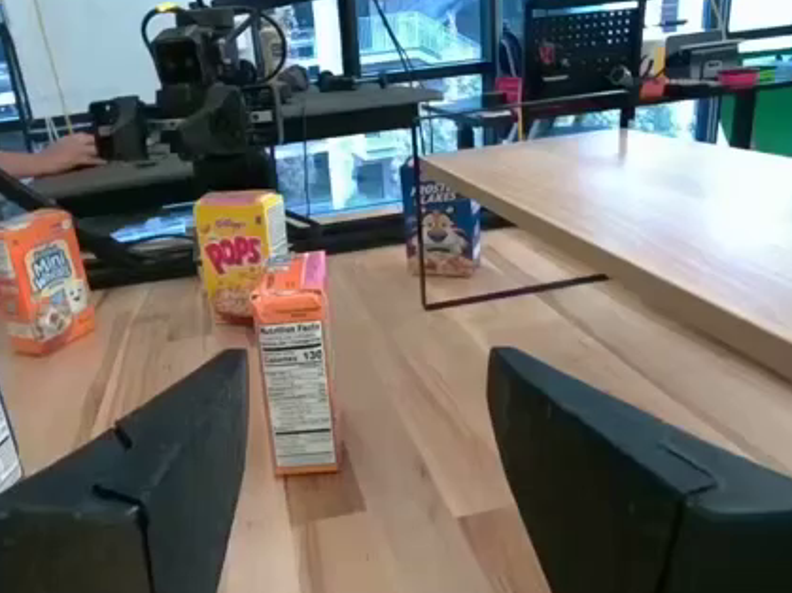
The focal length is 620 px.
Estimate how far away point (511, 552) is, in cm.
30.7
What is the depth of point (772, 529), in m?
0.05
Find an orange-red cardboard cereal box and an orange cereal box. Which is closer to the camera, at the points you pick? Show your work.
Orange-red cardboard cereal box: pixel (292, 291), depth ≈ 34.2 cm
Orange cereal box: pixel (27, 246), depth ≈ 55.5 cm
Comparison: 34.2 < 55.5
Closer to the camera: orange-red cardboard cereal box
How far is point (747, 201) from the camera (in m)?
0.32
